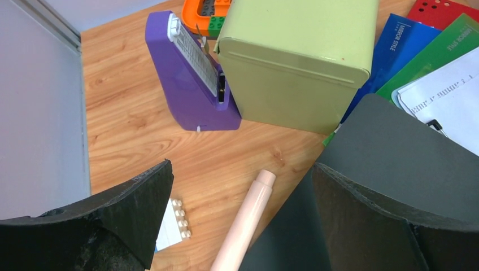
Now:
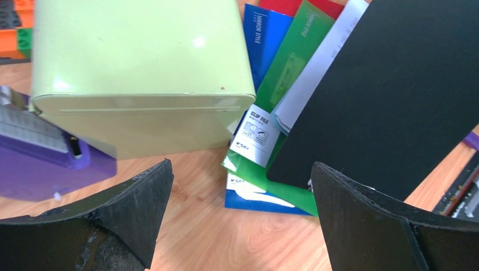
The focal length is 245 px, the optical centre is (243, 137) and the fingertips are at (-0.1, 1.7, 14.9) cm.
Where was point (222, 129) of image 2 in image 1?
[330, 109]
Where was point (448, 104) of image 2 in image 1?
out of view
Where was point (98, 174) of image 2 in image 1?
[227, 123]
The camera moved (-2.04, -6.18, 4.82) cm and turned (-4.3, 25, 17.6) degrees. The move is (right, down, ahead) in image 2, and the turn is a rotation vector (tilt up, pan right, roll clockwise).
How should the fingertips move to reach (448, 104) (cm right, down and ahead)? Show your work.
In image 1: out of view, so can't triangulate
Depth by eye ≈ 22.7 cm
Right of the camera ≈ 19.3 cm
Down from the camera ≈ -3.2 cm
From the fingertips = (right, down, depth) - fingertips = (19.3, -3.2, 22.7) - (-0.1, 1.7, 14.9) = (19.4, -4.9, 7.8) cm
Is that point where the fingertips would close? no
